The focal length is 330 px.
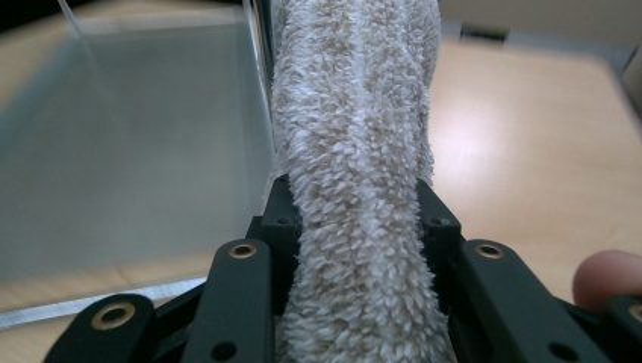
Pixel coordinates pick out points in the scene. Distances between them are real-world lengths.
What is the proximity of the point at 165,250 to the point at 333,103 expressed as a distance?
0.18m

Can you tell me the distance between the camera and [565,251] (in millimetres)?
220

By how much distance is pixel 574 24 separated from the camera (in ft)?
4.25

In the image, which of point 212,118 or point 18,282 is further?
point 212,118

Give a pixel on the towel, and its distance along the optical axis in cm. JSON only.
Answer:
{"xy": [356, 152], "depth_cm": 8.4}

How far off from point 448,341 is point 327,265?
3.0 centimetres

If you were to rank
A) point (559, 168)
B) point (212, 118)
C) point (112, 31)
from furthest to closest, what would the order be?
point (112, 31)
point (212, 118)
point (559, 168)

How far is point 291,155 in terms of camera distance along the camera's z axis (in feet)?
0.29

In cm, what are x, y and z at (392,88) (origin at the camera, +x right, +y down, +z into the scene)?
(2.1, -2.6, 9.3)

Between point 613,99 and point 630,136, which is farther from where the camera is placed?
point 613,99

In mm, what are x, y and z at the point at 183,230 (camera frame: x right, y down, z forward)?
(-97, 35, 234)

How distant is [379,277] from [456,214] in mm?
197

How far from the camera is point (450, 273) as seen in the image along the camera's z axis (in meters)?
0.08

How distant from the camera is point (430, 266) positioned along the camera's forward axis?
77mm

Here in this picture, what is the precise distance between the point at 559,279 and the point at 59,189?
1.215 ft

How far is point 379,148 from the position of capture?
0.09 m

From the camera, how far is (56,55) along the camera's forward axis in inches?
17.64

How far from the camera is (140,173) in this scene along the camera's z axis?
27.7 cm
